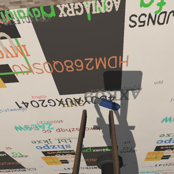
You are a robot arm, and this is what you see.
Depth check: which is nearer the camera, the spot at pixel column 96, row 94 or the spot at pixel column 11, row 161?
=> The spot at pixel column 96, row 94.
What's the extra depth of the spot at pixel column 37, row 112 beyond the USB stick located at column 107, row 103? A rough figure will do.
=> 43 millimeters.
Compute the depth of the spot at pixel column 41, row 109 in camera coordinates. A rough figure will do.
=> 234 millimeters.
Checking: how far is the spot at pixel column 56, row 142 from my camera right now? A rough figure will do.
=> 313 millimeters.
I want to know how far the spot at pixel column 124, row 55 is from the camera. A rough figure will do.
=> 151 millimeters.
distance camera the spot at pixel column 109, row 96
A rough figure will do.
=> 199 millimeters.
